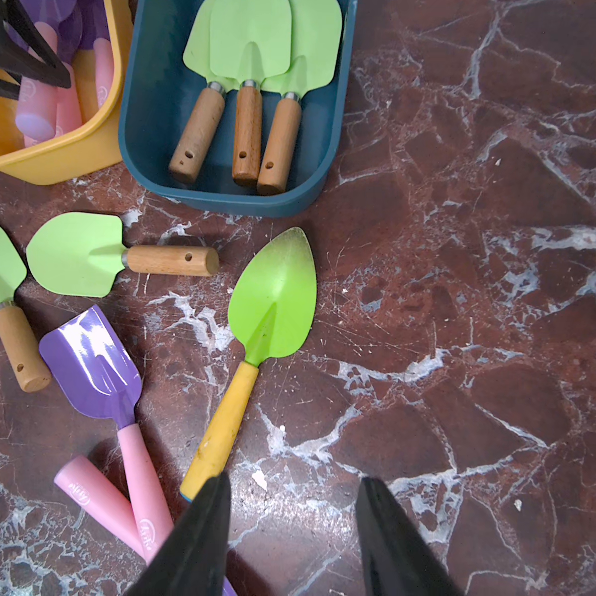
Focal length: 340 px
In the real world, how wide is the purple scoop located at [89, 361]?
65 millimeters
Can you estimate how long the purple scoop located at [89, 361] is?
100 millimeters
